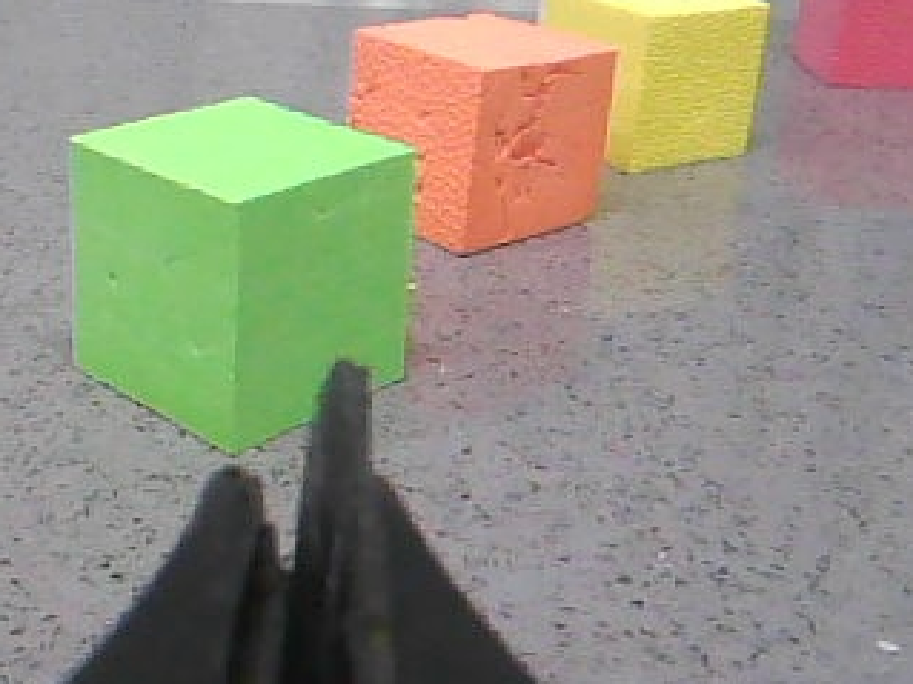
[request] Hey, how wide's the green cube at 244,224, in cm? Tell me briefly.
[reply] The width across the green cube at 244,224 works out to 8.2 cm.
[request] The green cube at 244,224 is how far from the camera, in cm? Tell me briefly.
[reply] The depth of the green cube at 244,224 is 30.0 cm.
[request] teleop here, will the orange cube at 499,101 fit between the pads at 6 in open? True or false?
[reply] true
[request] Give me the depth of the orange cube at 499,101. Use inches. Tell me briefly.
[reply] Seen from the camera, the orange cube at 499,101 lies at a depth of 16.7 in.
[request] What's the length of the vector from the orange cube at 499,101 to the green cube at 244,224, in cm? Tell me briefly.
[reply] The orange cube at 499,101 and the green cube at 244,224 are 14.8 cm apart.
